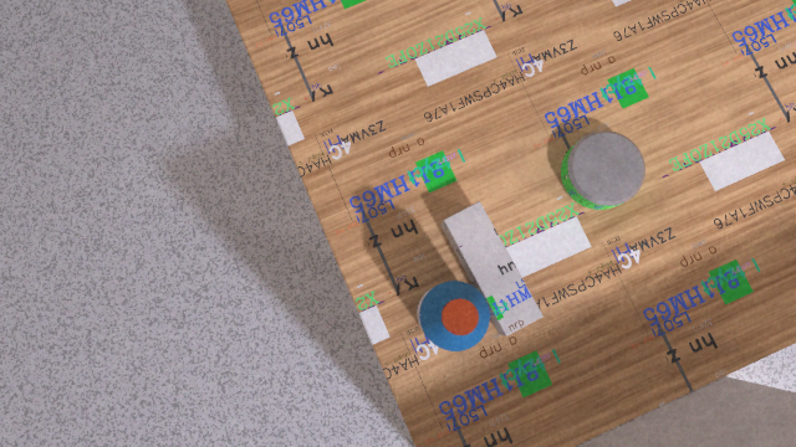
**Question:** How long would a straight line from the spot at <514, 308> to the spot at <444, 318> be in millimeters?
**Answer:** 139

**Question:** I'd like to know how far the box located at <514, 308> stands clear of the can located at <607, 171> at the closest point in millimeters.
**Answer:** 102

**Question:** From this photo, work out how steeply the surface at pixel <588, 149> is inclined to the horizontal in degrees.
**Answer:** 0

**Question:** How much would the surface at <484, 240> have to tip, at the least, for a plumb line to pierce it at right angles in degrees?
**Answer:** 0

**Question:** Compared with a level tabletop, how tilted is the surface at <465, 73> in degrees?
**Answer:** 0

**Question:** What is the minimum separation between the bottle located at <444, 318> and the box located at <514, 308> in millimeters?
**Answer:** 10

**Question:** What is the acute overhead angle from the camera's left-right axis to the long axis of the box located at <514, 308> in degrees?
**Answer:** 63

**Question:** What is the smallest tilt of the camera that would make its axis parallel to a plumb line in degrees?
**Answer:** 8

